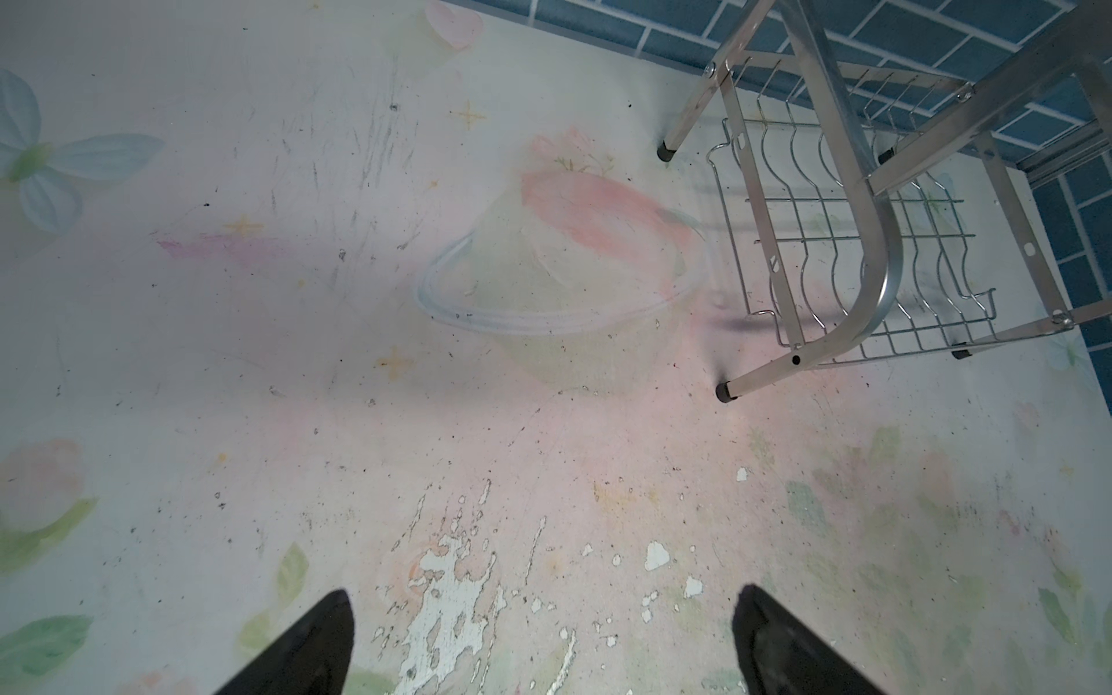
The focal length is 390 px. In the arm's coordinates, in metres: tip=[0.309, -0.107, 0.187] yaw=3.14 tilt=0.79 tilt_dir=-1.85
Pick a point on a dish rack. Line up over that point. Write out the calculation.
Dish rack: pixel (870, 291)
Spot straight below the gripper: (471, 531)
Gap right in the image ≈ 0.193 m
Gap up in the image ≈ 0.119 m
Image right, in the arm's axes = (cos(yaw), sin(yaw)) = (cos(3.14), sin(3.14)) = (-1.000, 0.002)
Image up, in the arm's axes = (-sin(yaw), cos(yaw)) = (-0.002, -1.000)
Move = gap right × image right + gap up × image up = 0.193 × (-1.000, 0.002) + 0.119 × (-0.002, -1.000) = (-0.193, -0.119) m
Goal = tip + move = (0.309, -0.107) + (-0.193, -0.119) = (0.116, -0.226) m
Length of the move = √((-0.193)² + (-0.119)²) = 0.227 m
Lined up before the move (within 0.02 m)? 0.227 ≥ 0.02, so no
